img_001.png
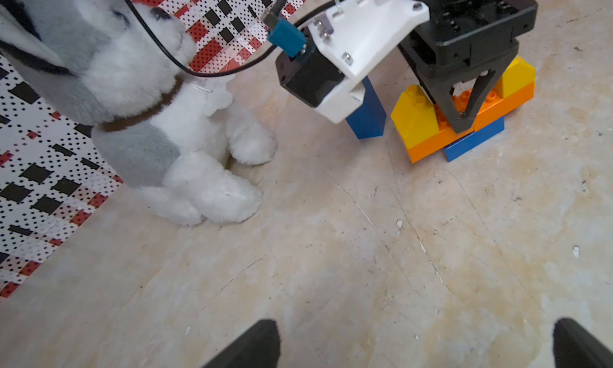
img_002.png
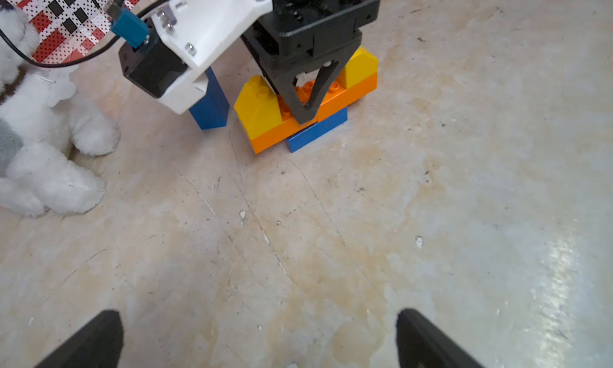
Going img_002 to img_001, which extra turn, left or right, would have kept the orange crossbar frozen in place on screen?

right

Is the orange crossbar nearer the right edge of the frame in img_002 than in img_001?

no

